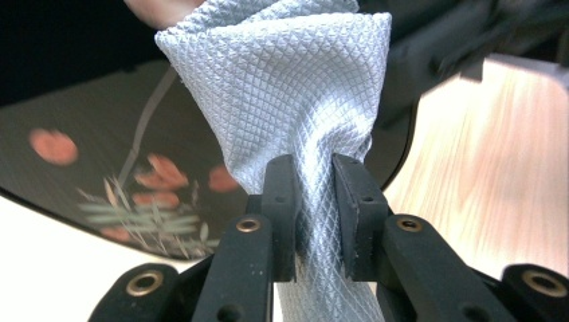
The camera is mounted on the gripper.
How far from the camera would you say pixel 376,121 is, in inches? 5.1 in
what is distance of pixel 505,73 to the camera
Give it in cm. 28.9 cm
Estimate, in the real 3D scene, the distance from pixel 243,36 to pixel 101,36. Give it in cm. 4.7 cm
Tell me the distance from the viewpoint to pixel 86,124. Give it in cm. 11.0 cm
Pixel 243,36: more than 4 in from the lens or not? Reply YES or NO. NO
